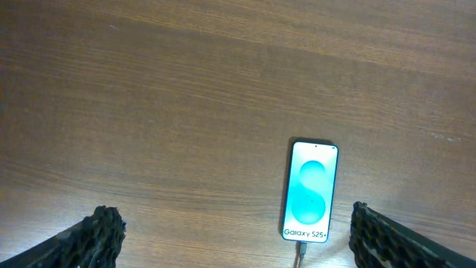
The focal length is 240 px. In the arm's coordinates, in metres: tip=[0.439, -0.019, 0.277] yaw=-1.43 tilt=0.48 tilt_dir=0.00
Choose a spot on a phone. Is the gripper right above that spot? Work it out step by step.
Phone: pixel (314, 155)
Spot straight below the gripper: (223, 159)
Offset right in the picture ≈ 0.144 m
Offset up in the picture ≈ 0.010 m
Picture right, in the arm's axes = (cos(yaw), sin(yaw)) = (cos(-1.43), sin(-1.43)) = (0.140, -0.990)
Picture up, in the arm's axes = (-sin(yaw), cos(yaw)) = (0.990, 0.140)
Move = offset right × picture right + offset up × picture up = 0.144 × (0.140, -0.990) + 0.010 × (0.990, 0.140) = (0.030, -0.141) m
New position = tip + move = (0.439, -0.019) + (0.030, -0.141) = (0.469, -0.160) m
Distance to move = √(0.030² + (-0.141)²) = 0.144 m
Lined up (within 0.02 m)? 0.144 ≥ 0.02, so no
